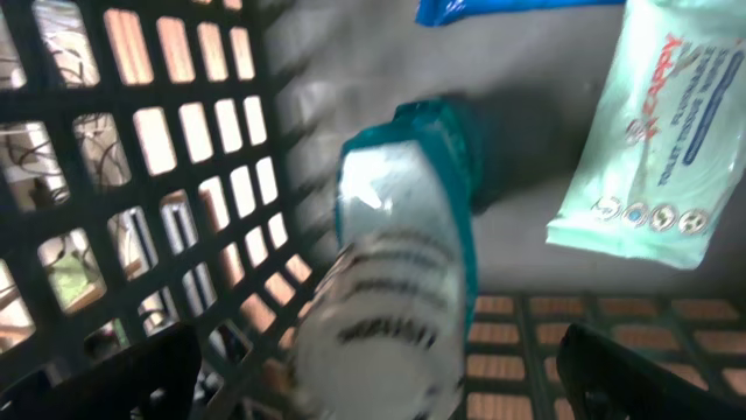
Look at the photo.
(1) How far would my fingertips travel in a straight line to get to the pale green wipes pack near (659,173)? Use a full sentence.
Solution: Right now, the pale green wipes pack near (659,173) is 16.9 cm from the gripper tips.
